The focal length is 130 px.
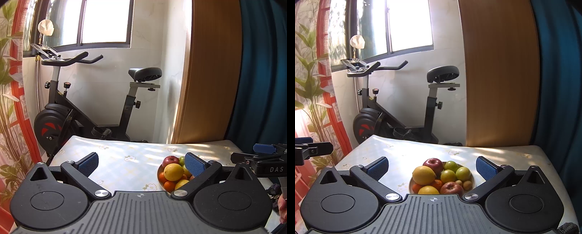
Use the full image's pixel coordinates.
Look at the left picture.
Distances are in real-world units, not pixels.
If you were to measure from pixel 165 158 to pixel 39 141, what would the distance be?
1.12m

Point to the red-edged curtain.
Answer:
(16, 111)

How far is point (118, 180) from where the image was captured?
1.360 ft

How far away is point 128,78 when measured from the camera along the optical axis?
1109 mm

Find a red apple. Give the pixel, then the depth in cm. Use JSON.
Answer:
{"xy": [170, 160], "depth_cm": 43.6}

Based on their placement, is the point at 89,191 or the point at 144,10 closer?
the point at 89,191

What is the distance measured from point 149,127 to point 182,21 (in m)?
0.98

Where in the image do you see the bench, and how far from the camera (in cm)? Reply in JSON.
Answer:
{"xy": [125, 154], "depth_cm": 54.8}

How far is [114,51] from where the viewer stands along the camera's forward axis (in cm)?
99.3

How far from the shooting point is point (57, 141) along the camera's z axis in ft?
3.01

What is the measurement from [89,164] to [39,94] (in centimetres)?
133.3

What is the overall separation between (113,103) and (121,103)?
0.236ft

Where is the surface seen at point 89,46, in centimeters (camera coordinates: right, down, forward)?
(-47.9, -69.8, 103.3)

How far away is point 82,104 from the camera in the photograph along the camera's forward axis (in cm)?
116.6

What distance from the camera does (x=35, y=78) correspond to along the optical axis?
3.117 ft

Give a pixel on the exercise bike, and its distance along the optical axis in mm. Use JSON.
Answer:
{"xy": [75, 109], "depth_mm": 889}

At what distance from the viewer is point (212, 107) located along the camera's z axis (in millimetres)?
603

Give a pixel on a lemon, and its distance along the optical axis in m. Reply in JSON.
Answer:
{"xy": [173, 171], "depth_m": 0.368}

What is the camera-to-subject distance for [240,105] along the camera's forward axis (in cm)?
59.1

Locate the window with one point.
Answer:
(105, 21)

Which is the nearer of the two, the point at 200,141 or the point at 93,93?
the point at 200,141

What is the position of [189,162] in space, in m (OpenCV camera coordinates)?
(0.048, 0.040, 0.122)

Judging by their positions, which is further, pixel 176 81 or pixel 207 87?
pixel 176 81
